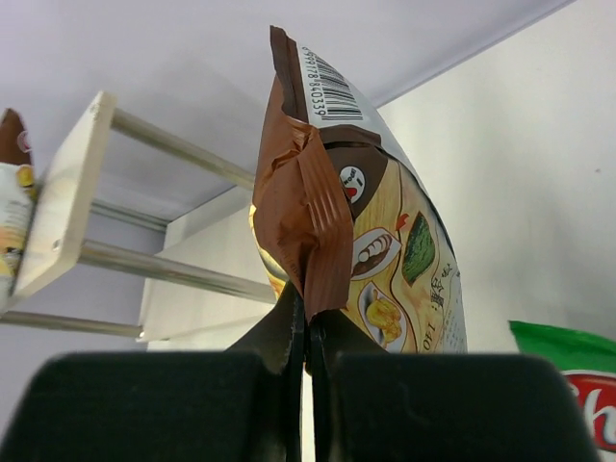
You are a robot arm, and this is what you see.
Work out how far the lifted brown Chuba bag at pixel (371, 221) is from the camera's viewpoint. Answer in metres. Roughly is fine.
0.14 metres or so.
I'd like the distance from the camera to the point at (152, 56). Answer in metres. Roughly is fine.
Roughly 0.52 metres.
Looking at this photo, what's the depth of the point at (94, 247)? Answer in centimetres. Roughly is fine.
Somewhere near 36 centimetres.
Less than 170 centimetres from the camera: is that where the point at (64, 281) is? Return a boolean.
True
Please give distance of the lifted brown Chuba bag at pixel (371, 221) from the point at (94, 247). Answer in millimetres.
About 318 millimetres, straight-line.
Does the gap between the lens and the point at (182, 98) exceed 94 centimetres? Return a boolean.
False
